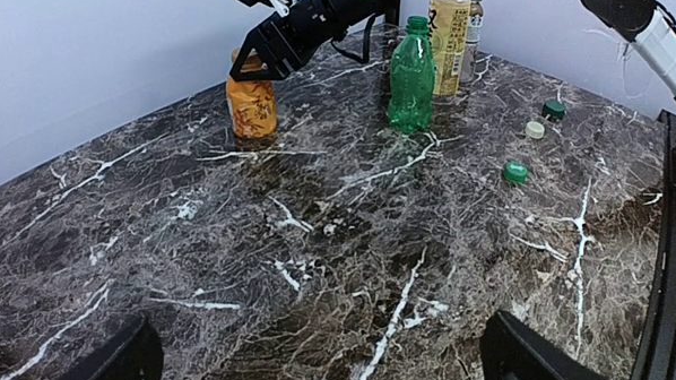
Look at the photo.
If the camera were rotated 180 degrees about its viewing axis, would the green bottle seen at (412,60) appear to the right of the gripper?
No.

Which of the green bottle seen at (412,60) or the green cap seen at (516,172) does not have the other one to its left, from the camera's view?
The green bottle.

